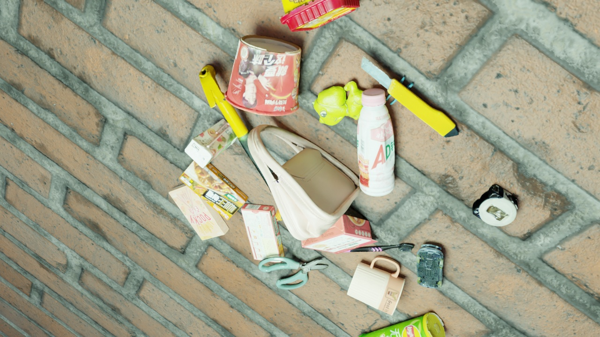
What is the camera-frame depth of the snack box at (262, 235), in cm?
103.7
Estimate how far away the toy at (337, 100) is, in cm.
79.0
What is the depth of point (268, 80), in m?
0.71
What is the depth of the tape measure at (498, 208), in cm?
77.5
